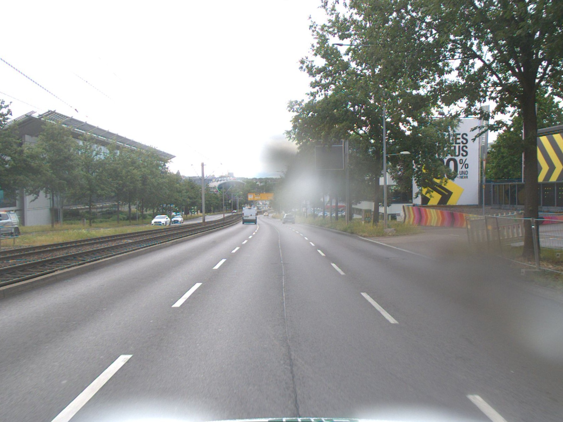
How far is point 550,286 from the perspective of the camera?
10.6m

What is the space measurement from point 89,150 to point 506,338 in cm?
7456

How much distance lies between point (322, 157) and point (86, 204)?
129 feet

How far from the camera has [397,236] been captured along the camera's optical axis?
3147 cm

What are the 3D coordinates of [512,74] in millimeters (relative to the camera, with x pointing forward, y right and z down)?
(14724, 6009, -3389)

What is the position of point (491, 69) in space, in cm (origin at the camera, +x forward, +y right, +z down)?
(1561, 579, -373)

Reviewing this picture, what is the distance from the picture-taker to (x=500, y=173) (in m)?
57.3

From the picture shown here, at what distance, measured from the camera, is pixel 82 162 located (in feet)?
244

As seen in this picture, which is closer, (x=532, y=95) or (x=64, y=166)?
(x=532, y=95)

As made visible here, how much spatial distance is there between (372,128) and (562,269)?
25.1 meters

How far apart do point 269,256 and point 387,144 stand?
19.9 m

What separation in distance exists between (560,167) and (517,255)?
1257 inches

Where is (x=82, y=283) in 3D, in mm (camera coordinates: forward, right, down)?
(11659, -4072, 1428)

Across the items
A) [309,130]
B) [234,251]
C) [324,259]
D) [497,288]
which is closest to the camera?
[497,288]

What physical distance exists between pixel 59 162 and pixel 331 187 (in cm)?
2936

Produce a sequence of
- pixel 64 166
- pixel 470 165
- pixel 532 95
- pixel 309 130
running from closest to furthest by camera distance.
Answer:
pixel 532 95 → pixel 309 130 → pixel 470 165 → pixel 64 166

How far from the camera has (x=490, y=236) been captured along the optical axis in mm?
15831

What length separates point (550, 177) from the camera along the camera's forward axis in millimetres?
44403

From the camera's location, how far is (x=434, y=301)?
978 centimetres

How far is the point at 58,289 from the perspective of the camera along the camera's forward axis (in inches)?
423

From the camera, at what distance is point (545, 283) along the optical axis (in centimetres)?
1083

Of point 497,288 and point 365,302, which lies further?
point 497,288

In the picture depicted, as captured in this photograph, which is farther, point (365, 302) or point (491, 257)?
point (491, 257)
